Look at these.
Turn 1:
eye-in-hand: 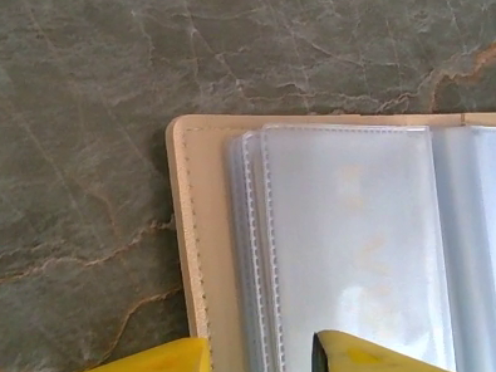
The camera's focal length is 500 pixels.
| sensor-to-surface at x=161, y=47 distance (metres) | 0.117 |
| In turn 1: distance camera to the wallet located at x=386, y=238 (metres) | 0.127 |
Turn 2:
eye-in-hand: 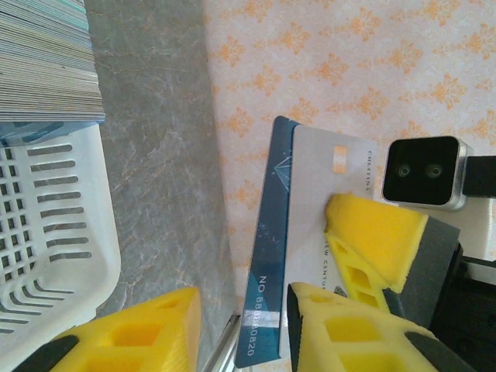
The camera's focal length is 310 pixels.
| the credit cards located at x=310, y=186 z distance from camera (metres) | 0.112 |
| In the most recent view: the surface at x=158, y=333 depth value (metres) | 0.069 |
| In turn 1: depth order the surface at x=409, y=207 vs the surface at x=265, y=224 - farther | surface at x=409, y=207 |
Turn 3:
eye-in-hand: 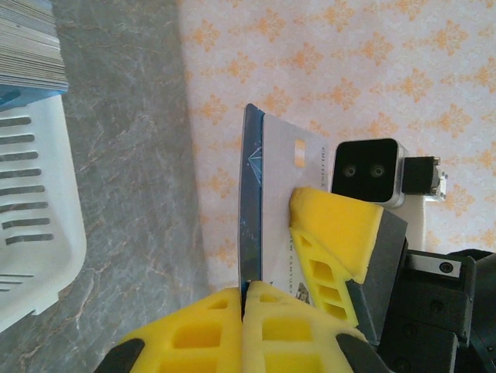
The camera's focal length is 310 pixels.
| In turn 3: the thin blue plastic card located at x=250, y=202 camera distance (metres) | 0.098 |
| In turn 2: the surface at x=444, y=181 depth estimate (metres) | 0.172 |
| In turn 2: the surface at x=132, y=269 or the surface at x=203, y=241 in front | surface at x=132, y=269 |
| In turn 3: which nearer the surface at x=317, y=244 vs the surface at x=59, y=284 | surface at x=317, y=244 |
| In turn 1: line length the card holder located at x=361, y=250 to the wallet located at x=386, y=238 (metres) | 0.009 |
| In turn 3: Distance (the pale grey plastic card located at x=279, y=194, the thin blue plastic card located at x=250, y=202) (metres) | 0.016 |
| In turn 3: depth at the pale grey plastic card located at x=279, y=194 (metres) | 0.110 |
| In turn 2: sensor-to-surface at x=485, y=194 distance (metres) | 0.164 |
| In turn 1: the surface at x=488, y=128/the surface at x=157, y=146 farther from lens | surface at x=488, y=128 |
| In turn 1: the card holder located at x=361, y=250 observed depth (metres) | 0.123 |
